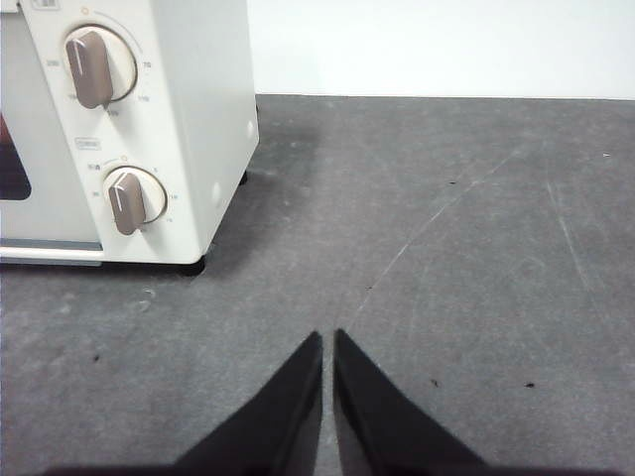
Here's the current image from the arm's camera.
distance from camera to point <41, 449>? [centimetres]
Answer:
21.4
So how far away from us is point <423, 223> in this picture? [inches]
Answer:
15.1
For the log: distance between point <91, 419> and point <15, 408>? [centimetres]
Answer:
4.3
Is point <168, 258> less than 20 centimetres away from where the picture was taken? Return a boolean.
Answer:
false
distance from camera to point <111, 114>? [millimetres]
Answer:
236
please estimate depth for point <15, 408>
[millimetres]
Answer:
233
